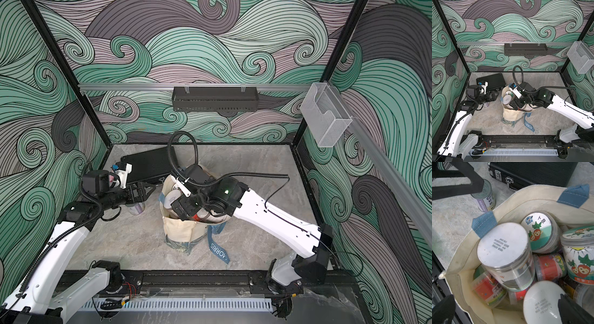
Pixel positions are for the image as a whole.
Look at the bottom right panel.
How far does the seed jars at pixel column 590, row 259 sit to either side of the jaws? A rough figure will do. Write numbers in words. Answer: Right fourteen centimetres
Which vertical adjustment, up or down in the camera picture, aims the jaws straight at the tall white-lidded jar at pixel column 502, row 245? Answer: Up
